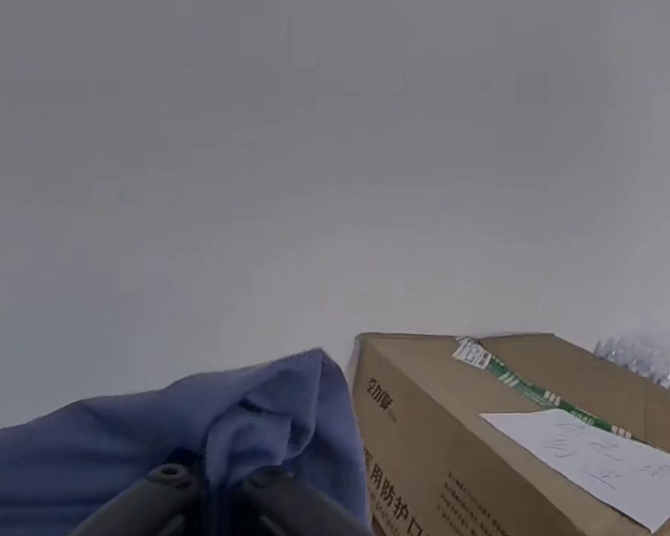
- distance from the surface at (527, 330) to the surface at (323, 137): 26.1in
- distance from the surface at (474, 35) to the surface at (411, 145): 11.5in
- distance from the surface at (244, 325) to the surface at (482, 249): 20.3in
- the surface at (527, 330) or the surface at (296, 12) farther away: the surface at (527, 330)
